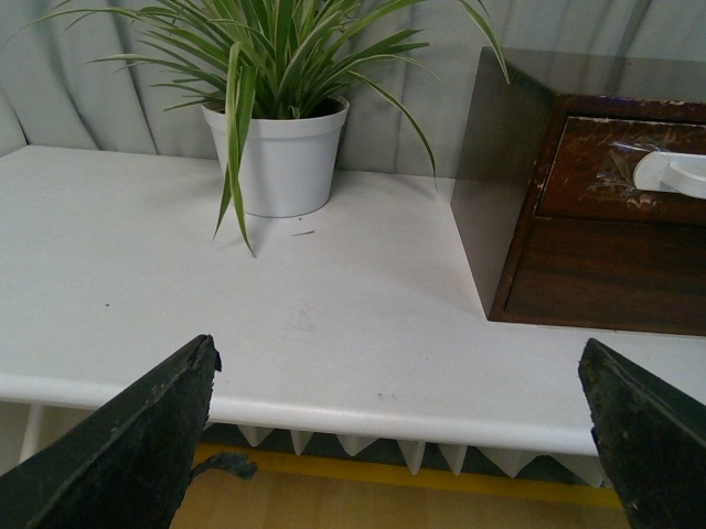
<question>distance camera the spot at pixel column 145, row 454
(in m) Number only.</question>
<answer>0.072</answer>
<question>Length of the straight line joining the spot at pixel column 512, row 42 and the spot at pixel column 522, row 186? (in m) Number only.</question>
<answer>0.323</answer>
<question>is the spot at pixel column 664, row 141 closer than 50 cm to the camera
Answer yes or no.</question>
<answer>Yes.</answer>
